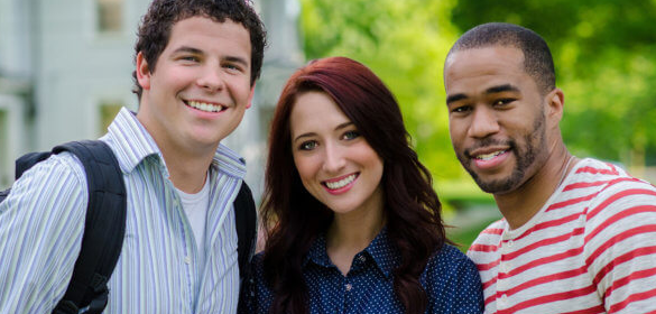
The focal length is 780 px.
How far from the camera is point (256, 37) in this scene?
10.7 ft

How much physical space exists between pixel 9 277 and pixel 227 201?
3.27ft

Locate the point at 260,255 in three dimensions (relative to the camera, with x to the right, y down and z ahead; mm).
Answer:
(-306, 446, 3564)

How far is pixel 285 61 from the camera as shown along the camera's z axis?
19.3 metres

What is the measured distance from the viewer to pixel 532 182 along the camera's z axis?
9.72 feet

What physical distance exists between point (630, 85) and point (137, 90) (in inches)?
625

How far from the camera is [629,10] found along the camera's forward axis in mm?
19031

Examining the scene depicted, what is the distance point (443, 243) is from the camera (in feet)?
11.0

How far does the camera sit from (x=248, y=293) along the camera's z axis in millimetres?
3437

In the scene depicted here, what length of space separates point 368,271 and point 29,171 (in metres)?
1.42

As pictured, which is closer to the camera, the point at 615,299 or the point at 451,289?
the point at 615,299

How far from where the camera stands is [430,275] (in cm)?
322

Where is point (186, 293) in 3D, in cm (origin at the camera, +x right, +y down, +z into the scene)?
(-53, 51, 295)

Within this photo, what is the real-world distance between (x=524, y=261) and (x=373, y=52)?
2117 centimetres

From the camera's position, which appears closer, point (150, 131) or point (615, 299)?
point (615, 299)

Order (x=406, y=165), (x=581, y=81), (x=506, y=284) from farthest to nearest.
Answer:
(x=581, y=81) > (x=406, y=165) > (x=506, y=284)

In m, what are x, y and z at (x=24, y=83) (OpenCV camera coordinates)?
(-7.38, -1.78, 19.05)

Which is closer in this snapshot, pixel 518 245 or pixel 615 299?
pixel 615 299

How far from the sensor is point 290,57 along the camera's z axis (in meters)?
20.5

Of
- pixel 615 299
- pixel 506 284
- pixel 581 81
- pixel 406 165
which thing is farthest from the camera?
pixel 581 81

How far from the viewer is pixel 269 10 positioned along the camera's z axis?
20981 mm

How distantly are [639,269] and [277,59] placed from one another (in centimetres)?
1433

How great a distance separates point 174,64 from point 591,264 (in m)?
1.68
